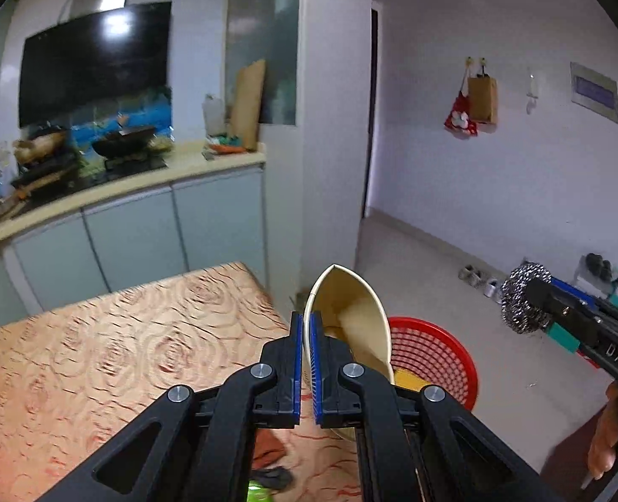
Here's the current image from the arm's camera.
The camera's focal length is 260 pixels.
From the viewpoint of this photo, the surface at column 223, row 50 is 110 cm away.
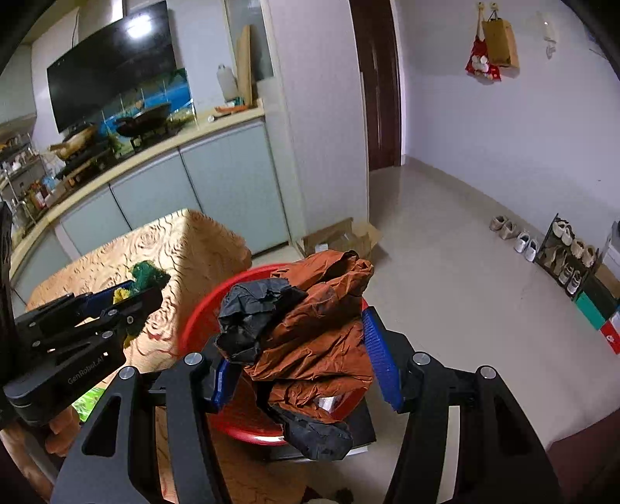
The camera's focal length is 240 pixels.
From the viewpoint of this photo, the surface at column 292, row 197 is 101 cm away.
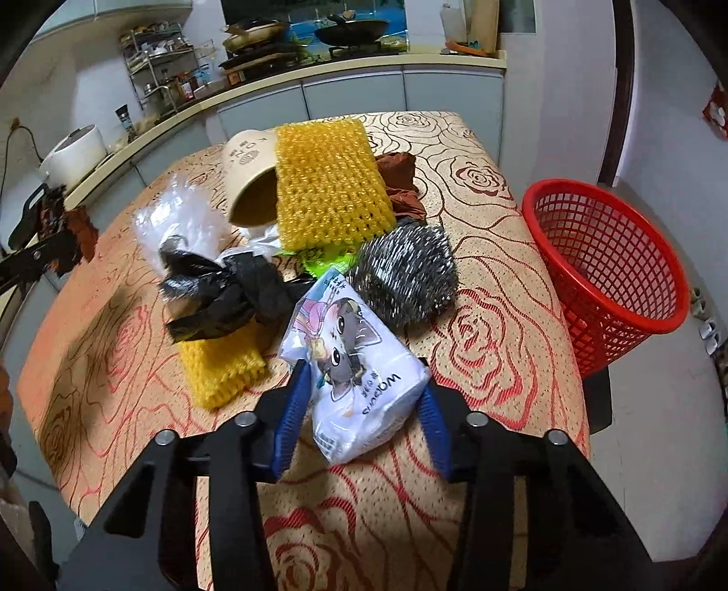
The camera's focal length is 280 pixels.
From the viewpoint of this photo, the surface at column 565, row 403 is 10 cm away.
